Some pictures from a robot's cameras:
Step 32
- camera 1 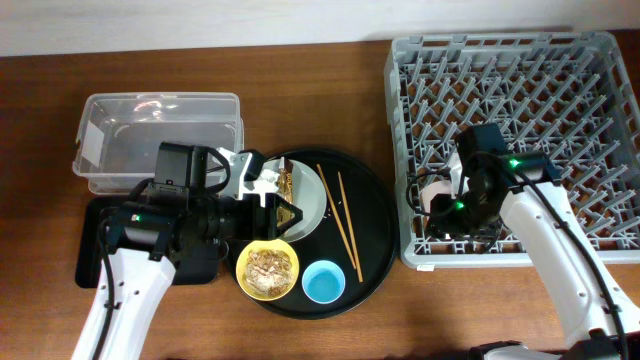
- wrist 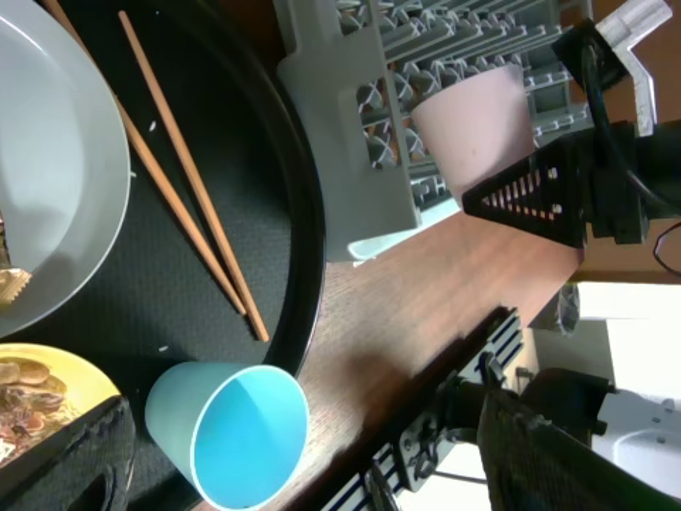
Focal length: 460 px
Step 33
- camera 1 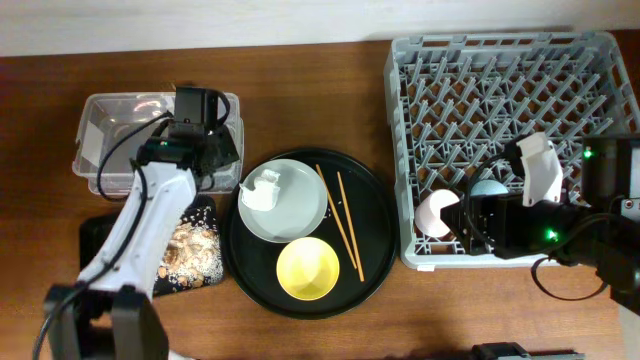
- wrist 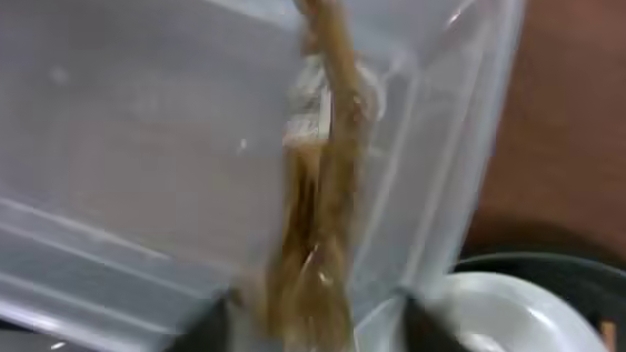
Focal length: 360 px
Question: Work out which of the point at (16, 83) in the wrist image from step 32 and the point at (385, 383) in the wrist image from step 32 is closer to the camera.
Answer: the point at (16, 83) in the wrist image from step 32

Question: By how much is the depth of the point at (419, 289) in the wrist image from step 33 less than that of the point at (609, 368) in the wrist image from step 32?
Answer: 89in

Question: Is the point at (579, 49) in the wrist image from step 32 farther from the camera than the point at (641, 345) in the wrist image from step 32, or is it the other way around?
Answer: the point at (641, 345) in the wrist image from step 32

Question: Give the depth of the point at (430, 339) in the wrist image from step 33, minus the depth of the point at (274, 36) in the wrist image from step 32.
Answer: -12in

